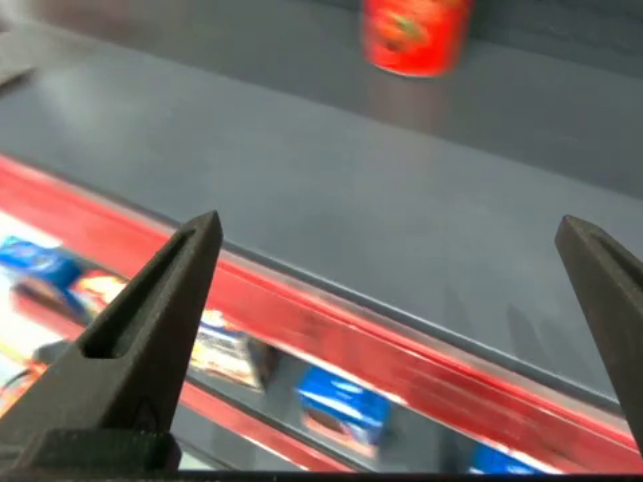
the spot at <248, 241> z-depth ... 25 centimetres.
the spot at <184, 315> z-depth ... 10 centimetres.
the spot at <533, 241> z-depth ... 25 centimetres.
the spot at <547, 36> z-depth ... 36 centimetres.
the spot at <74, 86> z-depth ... 35 centimetres.
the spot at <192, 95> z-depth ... 34 centimetres.
